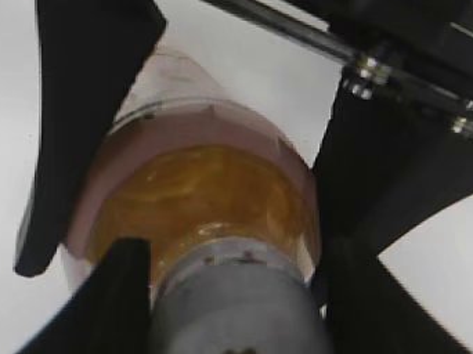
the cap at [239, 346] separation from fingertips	0.7 inches
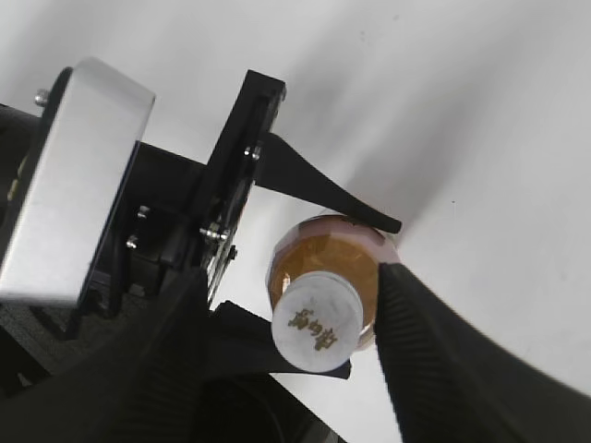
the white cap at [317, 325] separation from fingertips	1.3 inches
